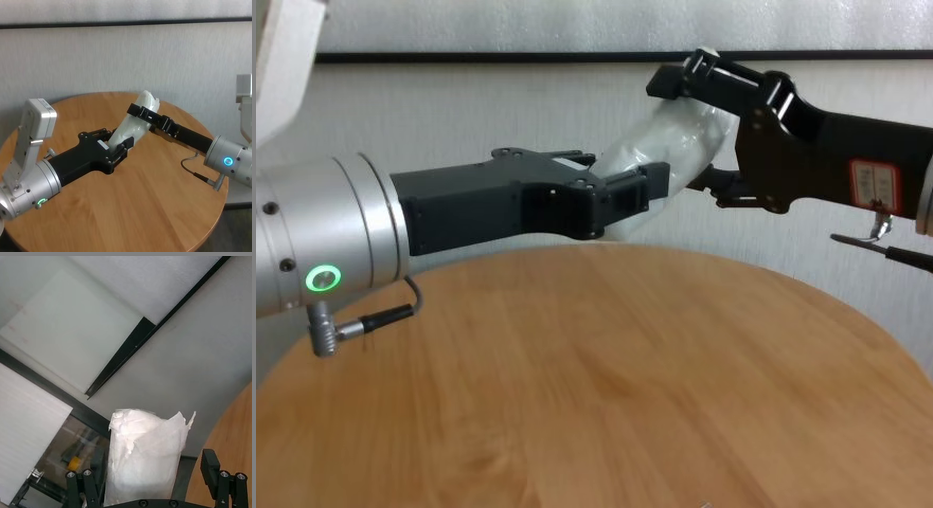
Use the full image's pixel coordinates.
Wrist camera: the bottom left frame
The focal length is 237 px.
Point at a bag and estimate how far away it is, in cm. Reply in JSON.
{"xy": [144, 455], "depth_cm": 13.0}
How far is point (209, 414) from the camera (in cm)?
107.0
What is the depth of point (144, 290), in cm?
59.3
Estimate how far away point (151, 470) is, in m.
0.130
